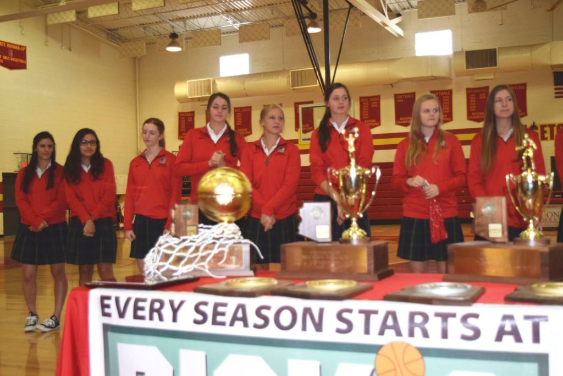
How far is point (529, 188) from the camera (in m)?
1.86
